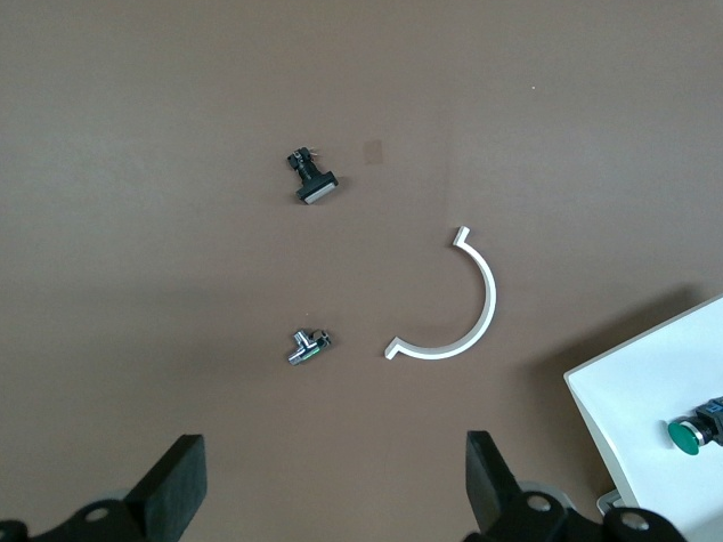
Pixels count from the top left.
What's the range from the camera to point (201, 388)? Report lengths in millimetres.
around 592 mm
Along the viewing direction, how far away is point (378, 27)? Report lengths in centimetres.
around 54.1 cm
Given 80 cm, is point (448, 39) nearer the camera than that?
yes
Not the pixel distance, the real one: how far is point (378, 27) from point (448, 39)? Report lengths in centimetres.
around 8.8 cm
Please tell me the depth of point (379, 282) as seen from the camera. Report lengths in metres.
around 0.575 m
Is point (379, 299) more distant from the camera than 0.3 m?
yes
